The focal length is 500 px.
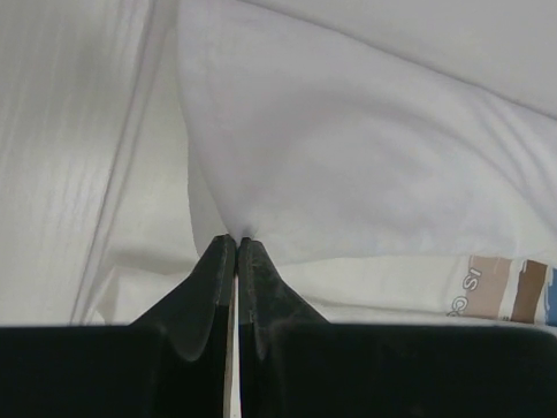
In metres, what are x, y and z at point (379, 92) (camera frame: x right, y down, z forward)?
(0.049, -0.058, 0.247)

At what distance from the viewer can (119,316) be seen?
0.801ft

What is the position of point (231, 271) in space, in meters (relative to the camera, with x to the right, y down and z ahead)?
(-0.011, 0.014, 0.116)

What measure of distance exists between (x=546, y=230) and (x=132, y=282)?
0.264m

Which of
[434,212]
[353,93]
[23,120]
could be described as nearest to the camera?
[23,120]

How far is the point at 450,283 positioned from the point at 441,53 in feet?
0.503

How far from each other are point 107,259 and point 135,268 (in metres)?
0.014

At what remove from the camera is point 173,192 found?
0.229 metres

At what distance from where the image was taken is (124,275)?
0.237m

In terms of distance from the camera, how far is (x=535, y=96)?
30.0 cm

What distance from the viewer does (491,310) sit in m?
0.367

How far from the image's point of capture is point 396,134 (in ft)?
0.848

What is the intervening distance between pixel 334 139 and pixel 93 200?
0.388 feet

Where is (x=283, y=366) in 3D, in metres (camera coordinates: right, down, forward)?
(0.000, 0.012, 0.037)

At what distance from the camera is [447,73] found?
0.266m

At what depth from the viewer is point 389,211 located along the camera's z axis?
0.273 m

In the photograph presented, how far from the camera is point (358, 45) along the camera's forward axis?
9.22 inches

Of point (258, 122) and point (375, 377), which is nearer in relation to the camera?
point (375, 377)

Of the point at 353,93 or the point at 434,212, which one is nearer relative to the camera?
the point at 353,93

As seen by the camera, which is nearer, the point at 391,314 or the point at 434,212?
the point at 434,212

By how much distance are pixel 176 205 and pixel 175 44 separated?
7.4 centimetres

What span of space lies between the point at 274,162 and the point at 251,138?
0.018 meters

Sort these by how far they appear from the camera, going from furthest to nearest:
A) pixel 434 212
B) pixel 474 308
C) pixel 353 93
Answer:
1. pixel 474 308
2. pixel 434 212
3. pixel 353 93
